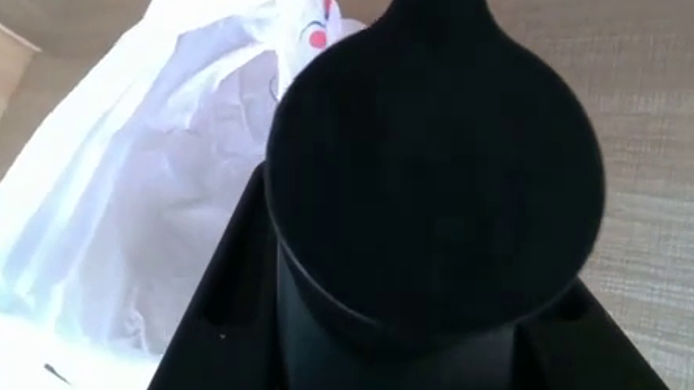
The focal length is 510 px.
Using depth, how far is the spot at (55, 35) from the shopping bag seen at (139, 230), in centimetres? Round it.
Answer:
42
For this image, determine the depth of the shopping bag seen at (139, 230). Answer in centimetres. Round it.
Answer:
40
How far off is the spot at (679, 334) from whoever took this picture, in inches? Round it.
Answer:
9
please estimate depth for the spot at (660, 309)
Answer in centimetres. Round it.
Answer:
24
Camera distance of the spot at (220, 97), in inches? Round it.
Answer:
16
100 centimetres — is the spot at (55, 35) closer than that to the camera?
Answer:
Yes
